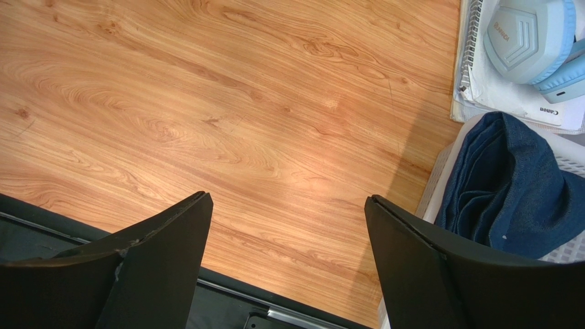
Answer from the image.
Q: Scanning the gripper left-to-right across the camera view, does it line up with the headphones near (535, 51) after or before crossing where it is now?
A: After.
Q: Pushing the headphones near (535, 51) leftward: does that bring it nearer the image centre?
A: Yes.
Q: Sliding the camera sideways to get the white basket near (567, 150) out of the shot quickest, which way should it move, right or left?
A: Left.
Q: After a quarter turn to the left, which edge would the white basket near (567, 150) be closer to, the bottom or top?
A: Top.
